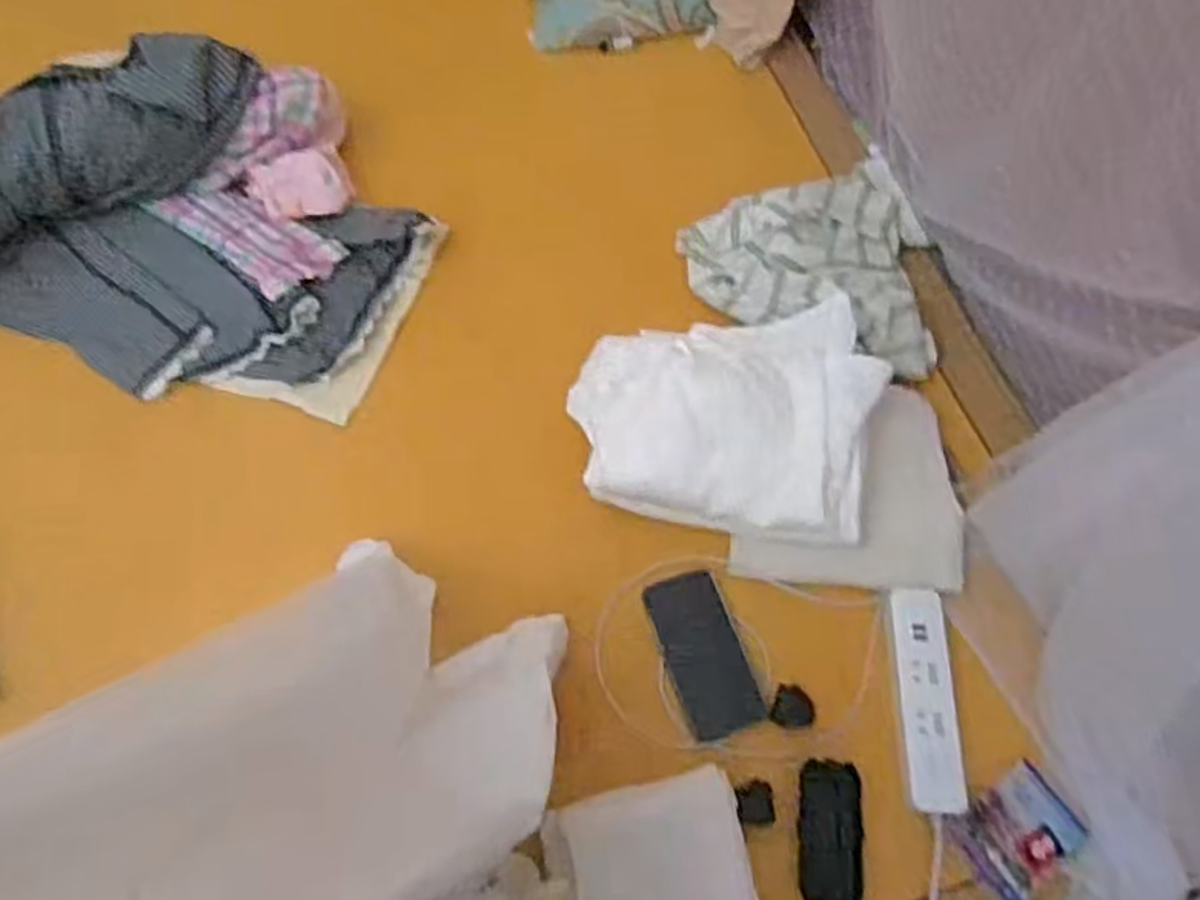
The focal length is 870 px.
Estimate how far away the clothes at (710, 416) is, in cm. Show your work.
Edges: (567, 395), (885, 393)
Physical size ≈ 32.1 cm
Apparent size = √((885 - 567)² + (395 - 393)²) = 318 px
Depth = focal length × physical size / apparent size = 870 × 32.1 / 318 = 87.8 cm
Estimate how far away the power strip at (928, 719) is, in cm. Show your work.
Edges: (911, 589), (940, 819)
Physical size ≈ 20.7 cm
Apparent size = √((940 - 911)² + (819 - 589)²) = 232 px
Depth = focal length × physical size / apparent size = 870 × 20.7 / 232 = 77.6 cm
